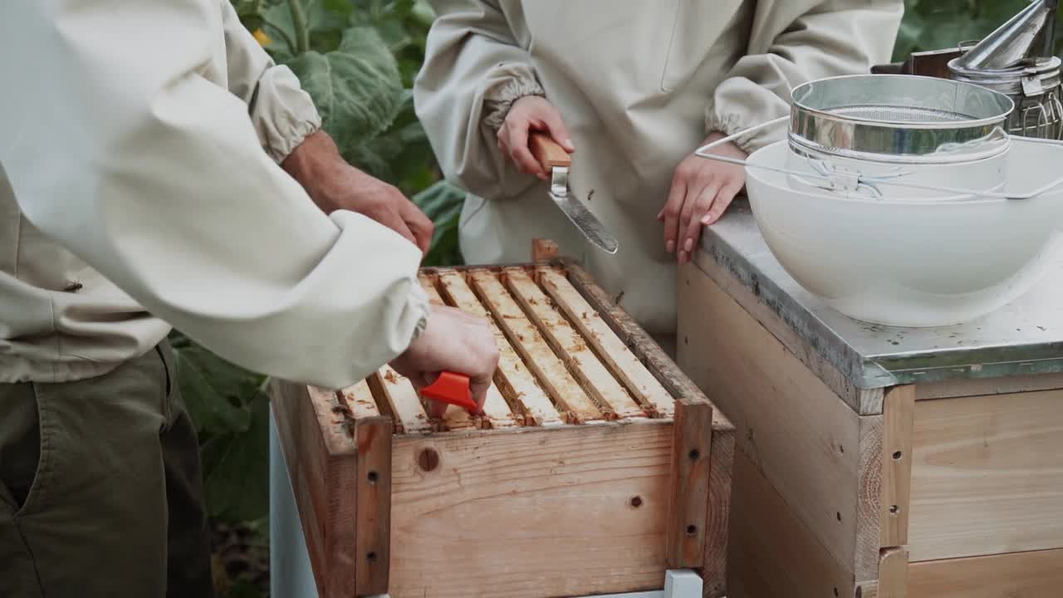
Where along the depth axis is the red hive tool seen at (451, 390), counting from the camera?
Estimated at 193.0 centimetres.
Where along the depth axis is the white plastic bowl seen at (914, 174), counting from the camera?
Estimated at 196.9 centimetres.
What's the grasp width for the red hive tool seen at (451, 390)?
Best guess: 3.3 centimetres.
